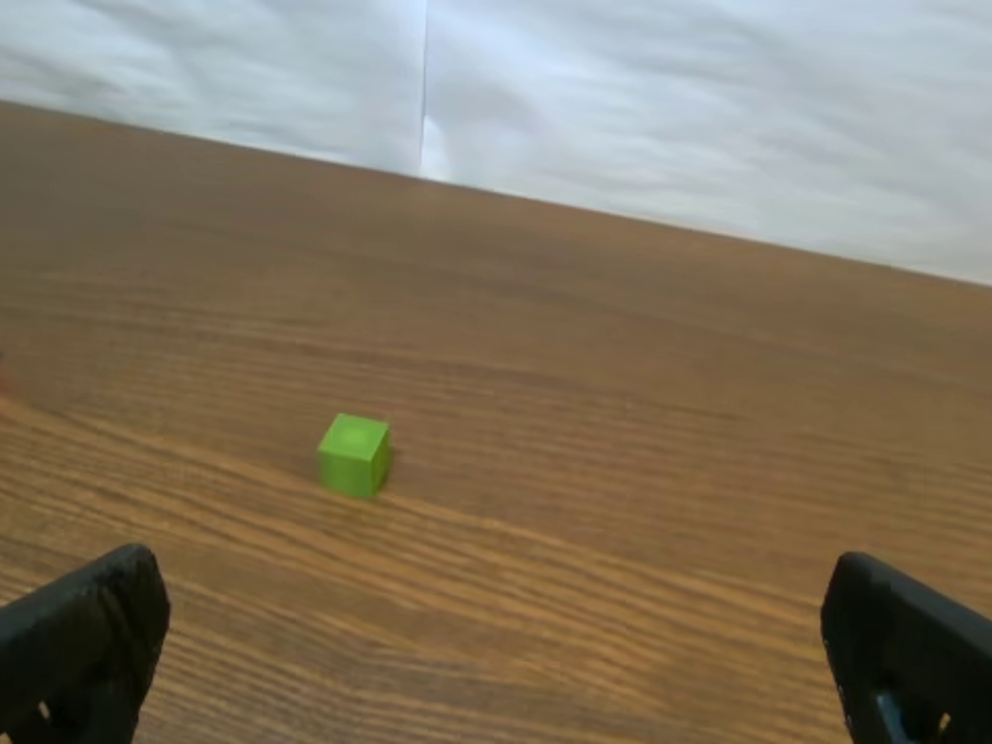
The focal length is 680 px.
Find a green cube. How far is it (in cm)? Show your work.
Location: (354, 453)
Edge pixels: (345, 492), (363, 420)
Size in the image = √((363 - 345)² + (492 - 420)²) = 74 px
Real size ≈ 3.6 cm
Distance = focal length · real size / size in the image = 680 · 3.6 / 74 = 33.1 cm
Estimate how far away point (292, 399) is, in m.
0.379
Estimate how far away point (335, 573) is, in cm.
28.9
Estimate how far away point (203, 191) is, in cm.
58.3
